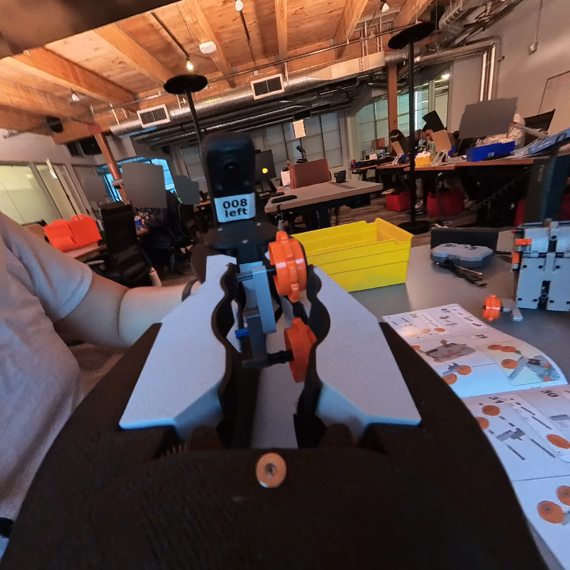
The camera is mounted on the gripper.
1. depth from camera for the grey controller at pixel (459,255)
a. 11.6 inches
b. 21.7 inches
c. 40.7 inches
b
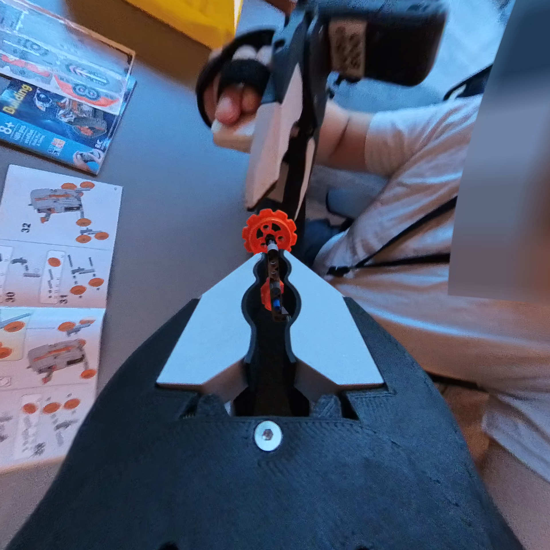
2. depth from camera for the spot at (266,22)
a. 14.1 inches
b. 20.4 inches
b
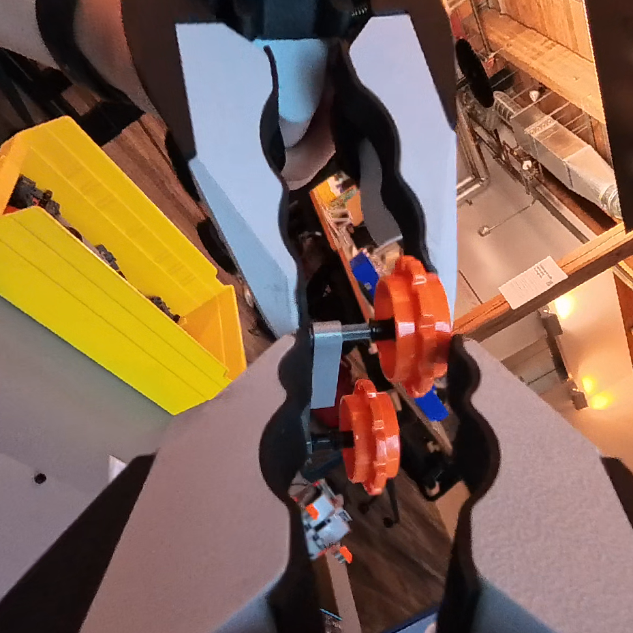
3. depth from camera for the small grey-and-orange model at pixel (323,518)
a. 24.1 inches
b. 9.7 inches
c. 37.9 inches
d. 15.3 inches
a
